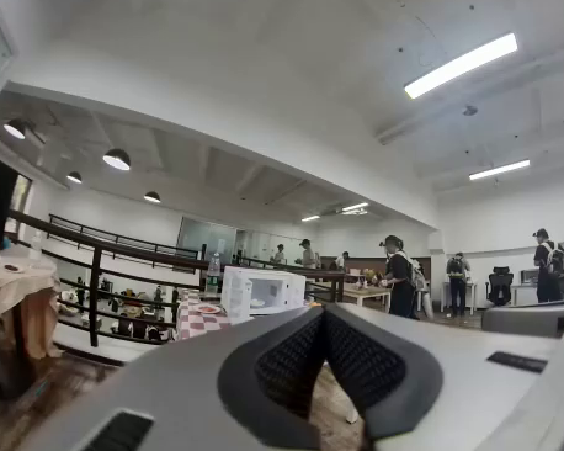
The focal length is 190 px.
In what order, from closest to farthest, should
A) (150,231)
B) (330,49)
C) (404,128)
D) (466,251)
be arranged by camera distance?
(330,49) → (404,128) → (466,251) → (150,231)

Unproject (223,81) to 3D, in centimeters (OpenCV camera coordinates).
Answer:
(-70.9, -155.5, 172.3)

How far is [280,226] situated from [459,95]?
191.91 inches

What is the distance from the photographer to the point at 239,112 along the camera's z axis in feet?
5.97

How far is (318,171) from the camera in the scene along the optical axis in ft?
7.35

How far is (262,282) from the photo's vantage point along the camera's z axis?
1265 millimetres

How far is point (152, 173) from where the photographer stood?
15.388ft

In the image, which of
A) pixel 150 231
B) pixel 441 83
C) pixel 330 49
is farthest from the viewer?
pixel 150 231

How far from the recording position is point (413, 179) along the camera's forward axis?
3307 millimetres

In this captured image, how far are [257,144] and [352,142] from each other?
1.55m

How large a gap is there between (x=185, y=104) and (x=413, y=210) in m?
4.12

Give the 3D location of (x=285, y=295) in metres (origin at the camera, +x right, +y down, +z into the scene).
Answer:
(0.011, 0.429, 1.118)

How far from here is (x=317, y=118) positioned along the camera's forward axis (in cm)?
226.3

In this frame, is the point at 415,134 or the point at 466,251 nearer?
the point at 415,134

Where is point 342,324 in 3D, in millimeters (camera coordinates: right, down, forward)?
(29, 51, 85)

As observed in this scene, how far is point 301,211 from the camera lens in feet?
17.72

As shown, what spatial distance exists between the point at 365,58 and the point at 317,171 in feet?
5.24

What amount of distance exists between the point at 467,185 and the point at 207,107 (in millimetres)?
5824

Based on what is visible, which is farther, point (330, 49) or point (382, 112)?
point (382, 112)

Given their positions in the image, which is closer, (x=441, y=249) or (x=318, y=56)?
(x=318, y=56)

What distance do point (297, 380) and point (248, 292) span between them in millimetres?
638

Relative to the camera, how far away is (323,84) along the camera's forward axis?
7.163 feet

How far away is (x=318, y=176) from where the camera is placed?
2.24 metres
